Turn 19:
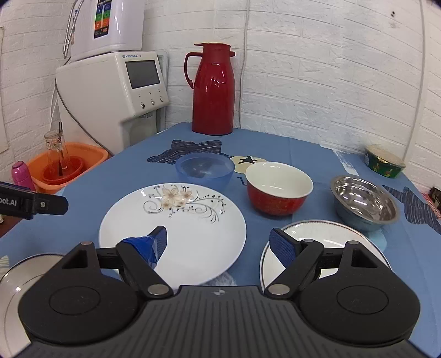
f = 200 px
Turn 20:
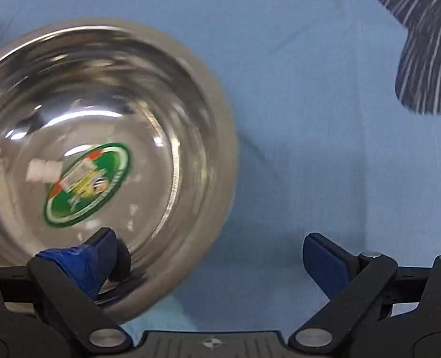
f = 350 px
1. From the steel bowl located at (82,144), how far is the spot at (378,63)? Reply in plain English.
Around 0.192 metres, point to point.
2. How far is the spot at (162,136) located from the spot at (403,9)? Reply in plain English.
roughly 0.235 metres
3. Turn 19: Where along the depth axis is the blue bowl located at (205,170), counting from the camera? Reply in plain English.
Its depth is about 0.382 metres.
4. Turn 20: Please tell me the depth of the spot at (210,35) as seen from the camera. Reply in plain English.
The depth is 0.214 metres.
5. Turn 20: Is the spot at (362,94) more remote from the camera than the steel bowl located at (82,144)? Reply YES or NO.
YES
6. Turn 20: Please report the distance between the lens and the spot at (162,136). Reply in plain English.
It's about 0.152 metres away.
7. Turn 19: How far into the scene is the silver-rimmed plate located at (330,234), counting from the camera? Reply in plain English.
0.240 metres or so.
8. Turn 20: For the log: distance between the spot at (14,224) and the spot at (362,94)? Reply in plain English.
About 0.205 metres, straight-line.
